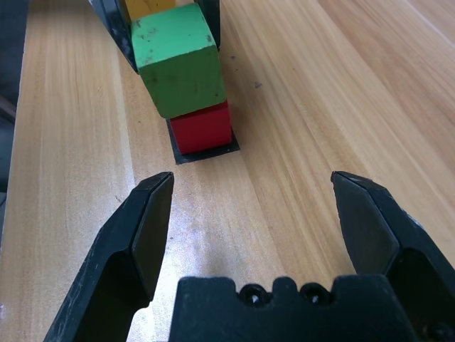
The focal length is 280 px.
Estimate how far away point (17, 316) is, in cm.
15.8
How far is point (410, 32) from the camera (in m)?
0.26
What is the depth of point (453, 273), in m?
0.07
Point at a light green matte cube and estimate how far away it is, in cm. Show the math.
Pixel: (175, 51)
Edge pixels: (139, 73), (216, 49)
Size in pixels = √((216 - 139)² + (73 - 49)²) = 81 px
Real size ≈ 3.8 cm
Depth = focal length · real size / size in pixels = 280 · 3.8 / 81 = 13.1 cm
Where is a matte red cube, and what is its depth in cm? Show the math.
Pixel: (202, 130)
Edge pixels: (174, 139), (229, 121)
Size in pixels = √((229 - 174)² + (139 - 121)²) = 58 px
Real size ≈ 3.8 cm
Depth = focal length · real size / size in pixels = 280 · 3.8 / 58 = 18.3 cm
